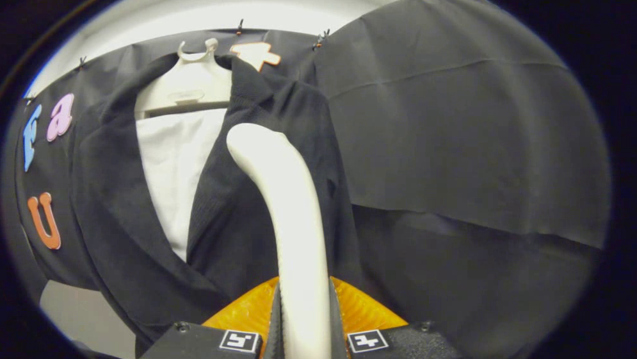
[INFO] depth to the garment steamer @ 294,218 (millimeters): 117
[INFO] depth to the white garment @ 175,161 (millimeters): 186
[INFO] depth to point 416,268 (millimeters): 438
[INFO] depth to point 355,297 (millimeters): 101
[INFO] depth to point 194,213 (millimeters): 181
[INFO] depth to the dark jacket @ 313,138 (millimeters): 258
[INFO] the dark jacket @ 313,138 to the white garment @ 175,161 straight line (millimeters): 169
